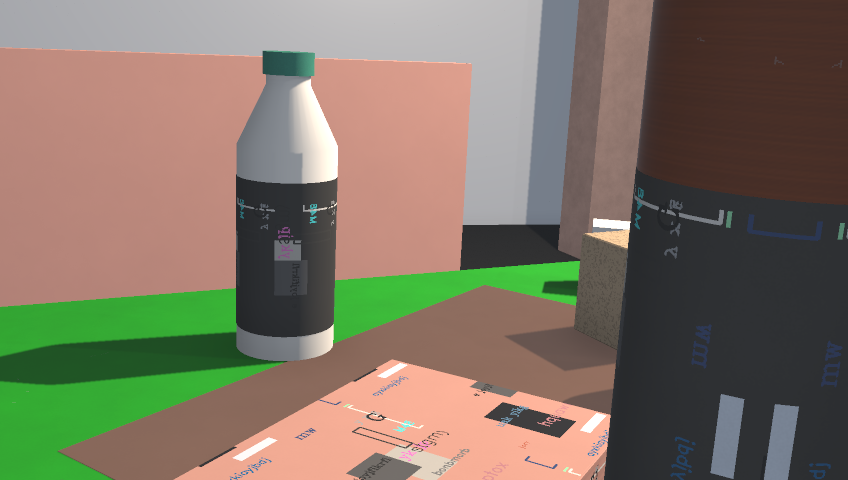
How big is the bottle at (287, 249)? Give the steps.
Real size ≈ 18.0 cm
Opposite edges: (287, 51), (287, 360)
Size in pixels = 360 - 51 = 309 px
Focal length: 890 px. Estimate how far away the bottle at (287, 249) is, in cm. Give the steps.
Distance from the camera = focal length · real size / size in pixels = 890 · 18.0 / 309 = 51.8 cm
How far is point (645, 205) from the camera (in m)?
0.27
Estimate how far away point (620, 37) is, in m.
3.48
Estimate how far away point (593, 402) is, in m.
0.49
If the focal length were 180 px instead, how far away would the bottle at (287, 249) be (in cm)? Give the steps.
Distance from the camera = focal length · real size / size in pixels = 180 · 18.0 / 309 = 10.5 cm
